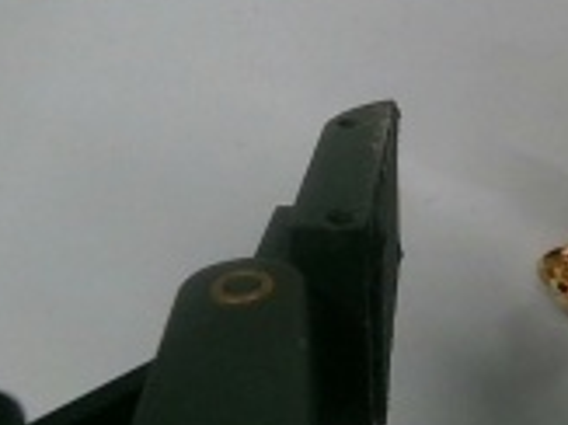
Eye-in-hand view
whats closer to the camera pixel column 517, row 332 or pixel column 322, row 22
pixel column 517, row 332
How far into the scene is pixel column 294, row 134, counting from the camera in metres?
about 0.144 metres
From this vantage point, how far off is pixel column 203, row 224 in metres?
about 0.149 metres
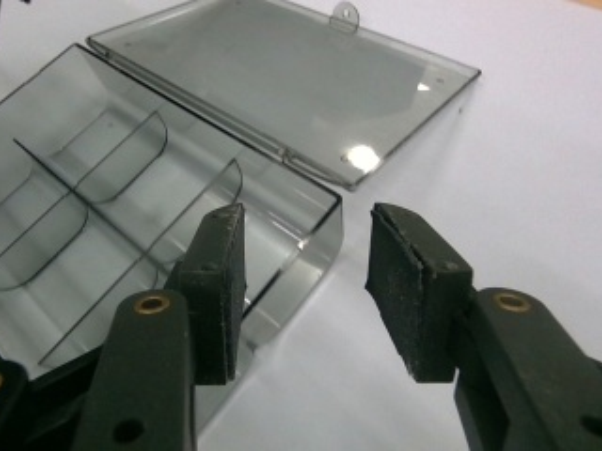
whats closer to the camera pixel column 102, row 277 or pixel column 49, row 185
pixel column 102, row 277
How far into the scene is pixel column 360, row 51, counting from the camera in metres?
about 0.248 metres
From this vantage point, how far off is pixel column 228, row 36 in metres?
about 0.275 metres
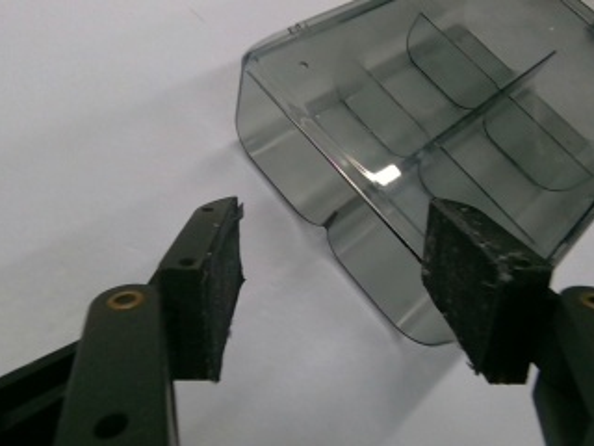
whats closer to the camera pixel column 459, row 151 or pixel column 258, row 249
pixel column 258, row 249
How far into the scene is pixel column 348, row 114, counting from the camera in metres?
about 0.202 metres
From this vantage point, how far off is pixel column 205, row 88 in metres?
about 0.191 metres
